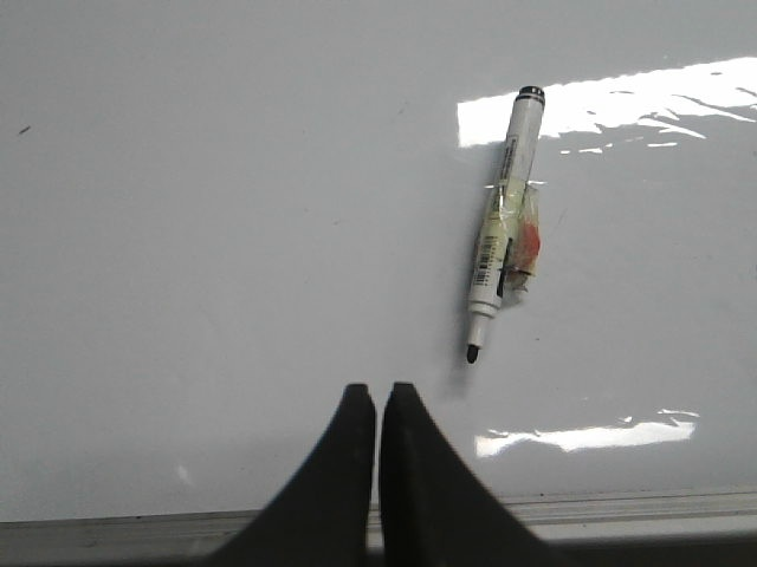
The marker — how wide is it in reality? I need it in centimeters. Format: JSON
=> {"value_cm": 1.6}
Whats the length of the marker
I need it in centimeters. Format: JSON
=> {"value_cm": 13.5}
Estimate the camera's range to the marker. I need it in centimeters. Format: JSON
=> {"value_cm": 26.2}
